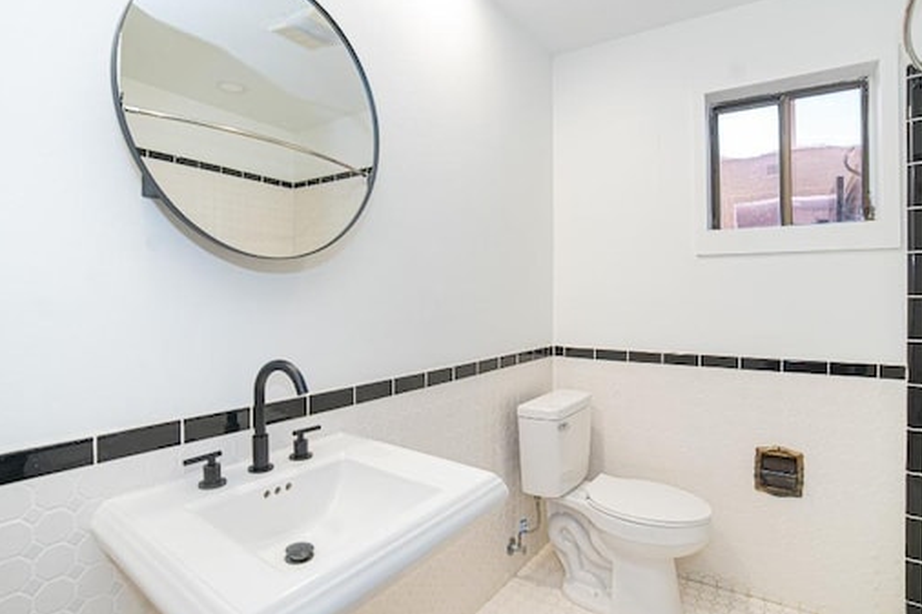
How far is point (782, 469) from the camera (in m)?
1.98
